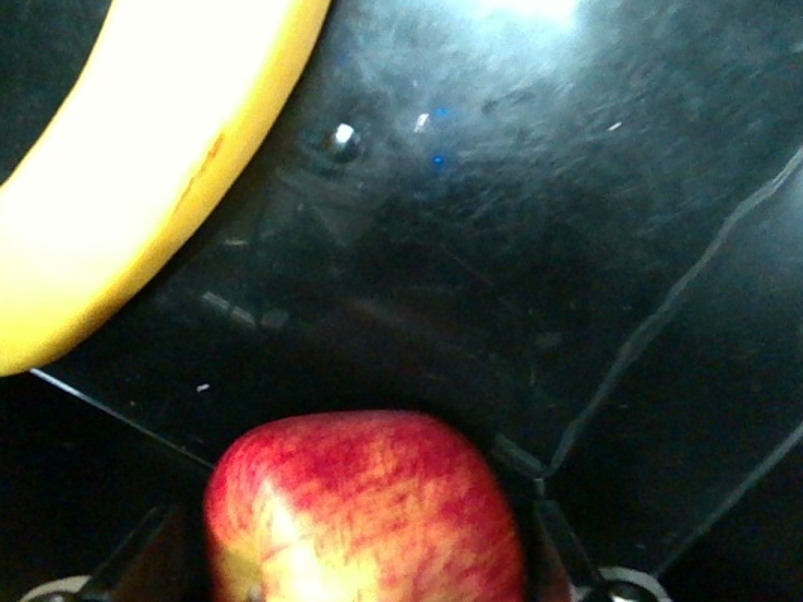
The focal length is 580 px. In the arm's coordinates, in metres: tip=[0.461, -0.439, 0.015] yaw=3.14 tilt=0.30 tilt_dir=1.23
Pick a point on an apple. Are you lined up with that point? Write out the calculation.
Apple: pixel (365, 532)
Going straight down, the gripper lands at: (370, 472)
Gap right in the image ≈ 0.008 m
Gap up in the image ≈ 0.029 m (as if seen from straight overhead; perspective puts the point's pixel below the landing spot)
Image right, in the arm's axes = (cos(yaw), sin(yaw)) = (cos(3.14), sin(3.14)) = (-1.000, 0.002)
Image up, in the arm's axes = (-sin(yaw), cos(yaw)) = (-0.002, -1.000)
Move = gap right · image right + gap up · image up = 0.008 · (-1.000, 0.002) + 0.029 · (-0.002, -1.000) = (-0.008, -0.029) m
New position = tip + move = (0.461, -0.439) + (-0.008, -0.029) = (0.453, -0.468) m
Length of the move = √((-0.008)² + (-0.029)²) = 0.030 m
Lined up (within 0.02 m)? 0.030 ≥ 0.02, so no
